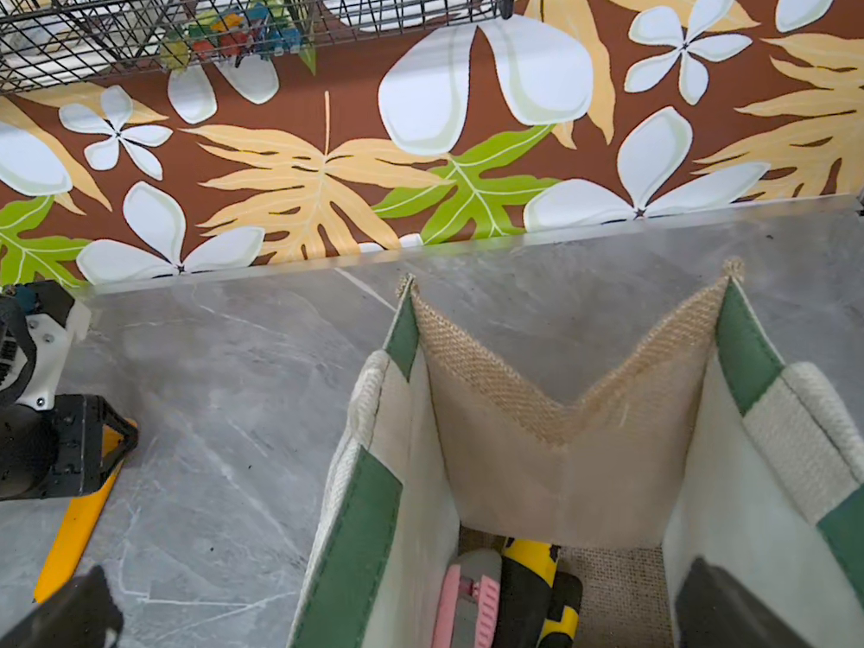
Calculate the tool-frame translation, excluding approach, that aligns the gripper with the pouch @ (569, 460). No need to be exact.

right: 76 millimetres, down: 81 millimetres

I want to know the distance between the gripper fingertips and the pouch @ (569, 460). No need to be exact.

163 millimetres

